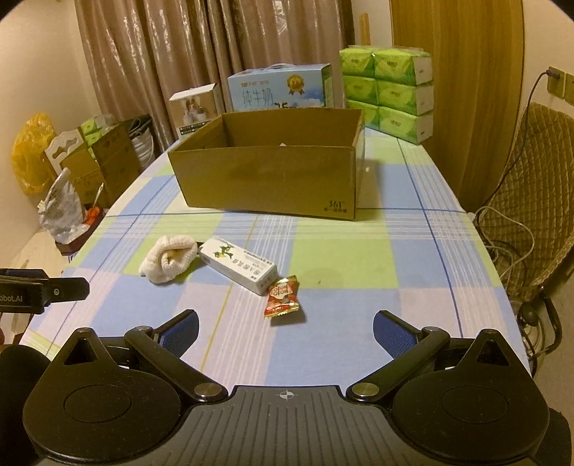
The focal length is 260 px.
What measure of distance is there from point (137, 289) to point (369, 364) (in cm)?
34.5

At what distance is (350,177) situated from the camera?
14.66 inches

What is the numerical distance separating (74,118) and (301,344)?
2144 millimetres

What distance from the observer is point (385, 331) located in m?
0.110

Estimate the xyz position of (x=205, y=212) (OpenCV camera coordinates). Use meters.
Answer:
(-0.159, -0.072, 0.507)

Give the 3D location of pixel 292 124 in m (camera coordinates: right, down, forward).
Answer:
(0.012, -0.271, 0.543)

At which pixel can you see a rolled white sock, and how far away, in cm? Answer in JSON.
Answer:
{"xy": [169, 259], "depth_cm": 36.5}

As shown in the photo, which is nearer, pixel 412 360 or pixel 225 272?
pixel 412 360

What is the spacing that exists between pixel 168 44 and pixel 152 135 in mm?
630

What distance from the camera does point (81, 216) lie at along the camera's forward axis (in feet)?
3.323

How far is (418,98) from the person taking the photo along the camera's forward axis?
0.524 meters

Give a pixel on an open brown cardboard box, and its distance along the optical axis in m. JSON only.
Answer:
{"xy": [269, 179], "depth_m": 0.416}

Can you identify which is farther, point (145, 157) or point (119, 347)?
point (145, 157)

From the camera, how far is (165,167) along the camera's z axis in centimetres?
70.0

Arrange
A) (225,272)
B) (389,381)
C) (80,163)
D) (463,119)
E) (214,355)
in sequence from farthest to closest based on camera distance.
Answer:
(80,163), (463,119), (225,272), (214,355), (389,381)

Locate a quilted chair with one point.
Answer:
[531, 201]

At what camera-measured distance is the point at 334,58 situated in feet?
4.039

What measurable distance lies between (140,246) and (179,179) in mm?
149

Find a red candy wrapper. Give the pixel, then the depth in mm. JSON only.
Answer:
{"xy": [282, 296], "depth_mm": 309}

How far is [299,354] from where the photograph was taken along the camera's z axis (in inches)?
10.82

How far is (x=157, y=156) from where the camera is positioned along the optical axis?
1641 millimetres
